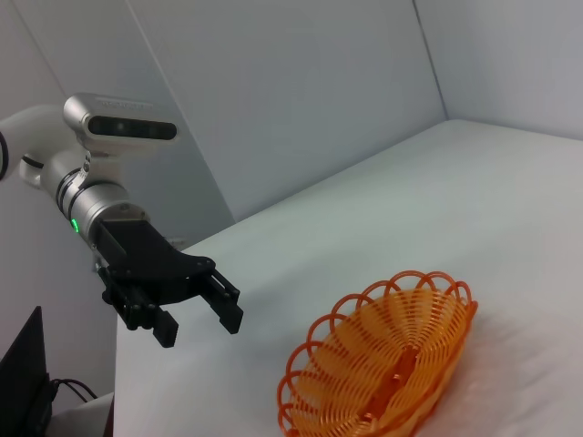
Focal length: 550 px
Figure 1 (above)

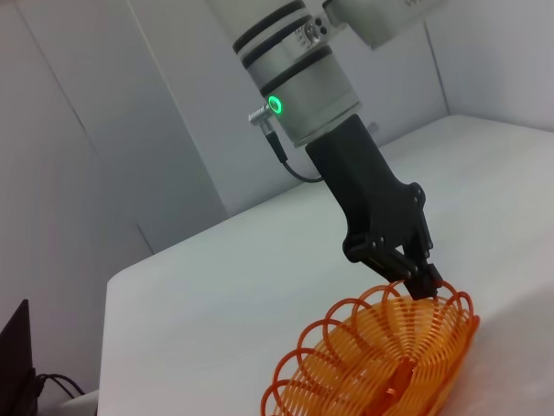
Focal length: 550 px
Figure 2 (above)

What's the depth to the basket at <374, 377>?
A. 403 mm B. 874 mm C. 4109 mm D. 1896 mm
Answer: A.
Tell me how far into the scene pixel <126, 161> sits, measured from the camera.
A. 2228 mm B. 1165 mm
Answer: B.
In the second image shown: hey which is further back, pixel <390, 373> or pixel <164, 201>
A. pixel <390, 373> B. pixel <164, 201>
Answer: B.
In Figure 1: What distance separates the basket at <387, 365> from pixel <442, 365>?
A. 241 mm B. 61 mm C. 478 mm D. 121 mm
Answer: B.
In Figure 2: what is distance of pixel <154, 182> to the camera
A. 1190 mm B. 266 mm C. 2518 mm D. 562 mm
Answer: A.
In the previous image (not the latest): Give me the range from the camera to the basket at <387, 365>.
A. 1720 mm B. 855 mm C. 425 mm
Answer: C.
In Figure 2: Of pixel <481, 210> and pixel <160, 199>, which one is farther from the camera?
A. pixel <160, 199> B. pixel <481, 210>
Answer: A.
